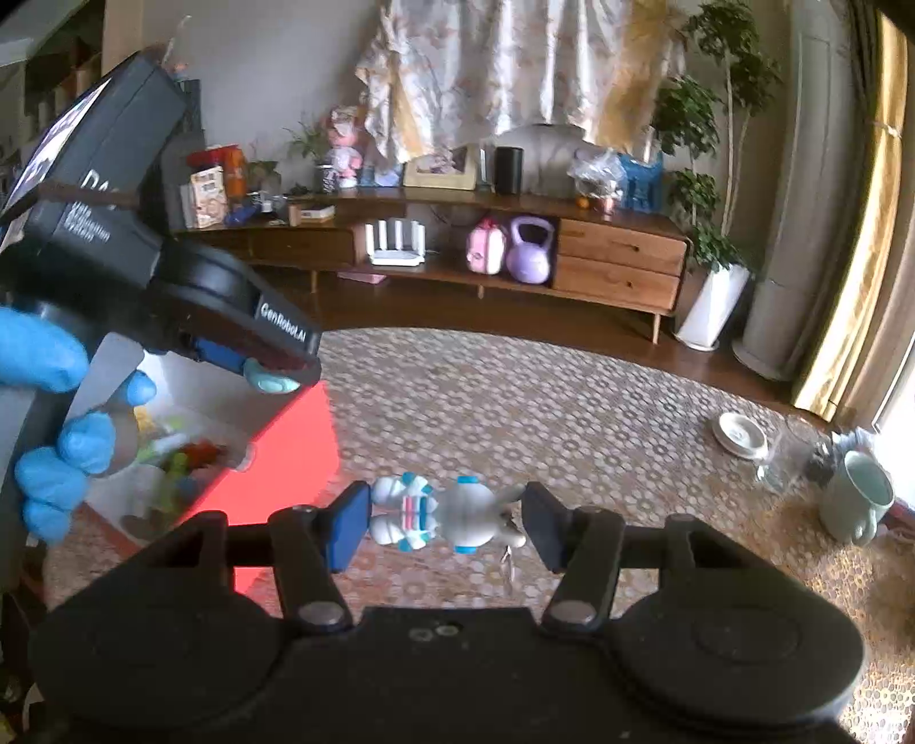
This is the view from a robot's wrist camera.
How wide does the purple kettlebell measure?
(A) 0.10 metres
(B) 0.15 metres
B

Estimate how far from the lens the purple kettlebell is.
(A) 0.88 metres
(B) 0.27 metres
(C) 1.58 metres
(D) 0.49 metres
C

